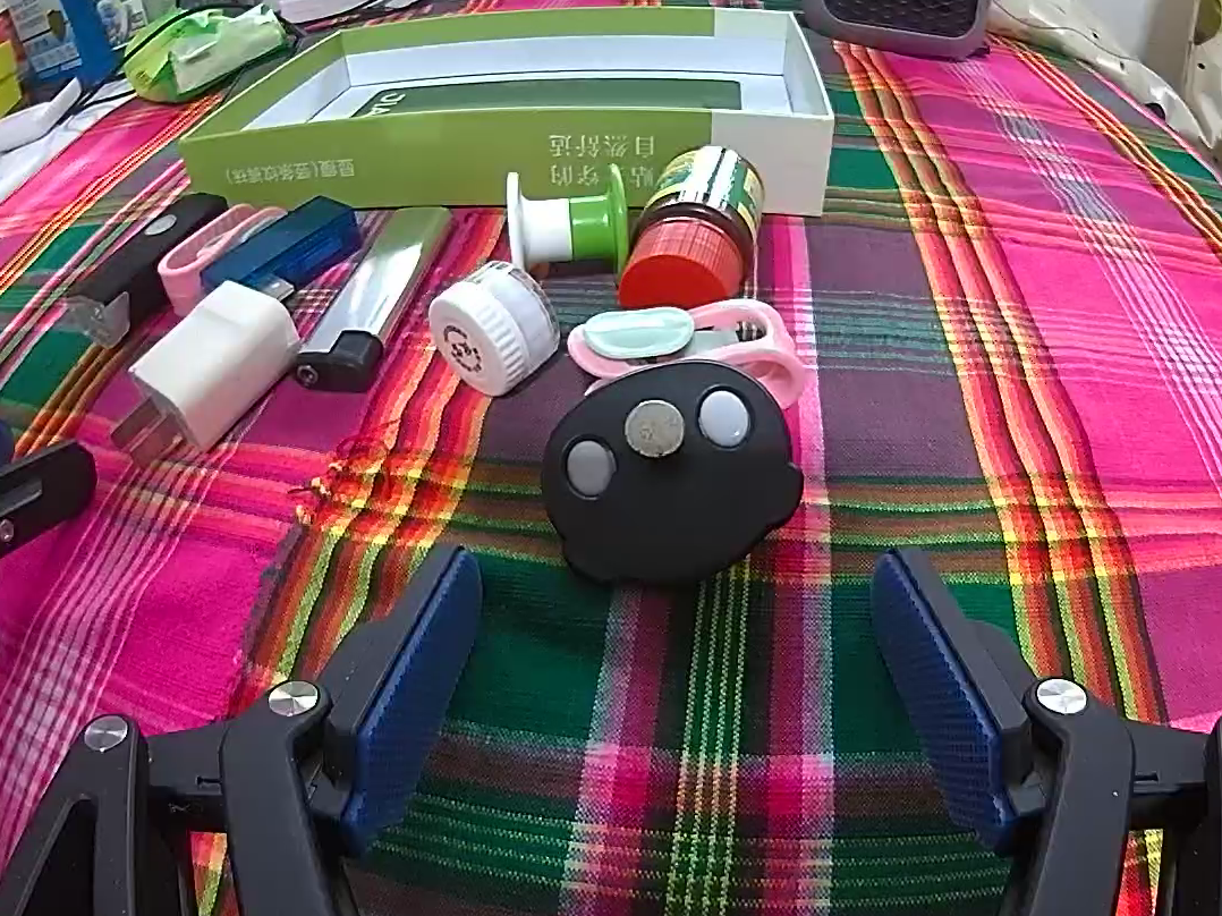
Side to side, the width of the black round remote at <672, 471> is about 45 millimetres.
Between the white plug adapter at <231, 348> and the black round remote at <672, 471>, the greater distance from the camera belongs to the white plug adapter.
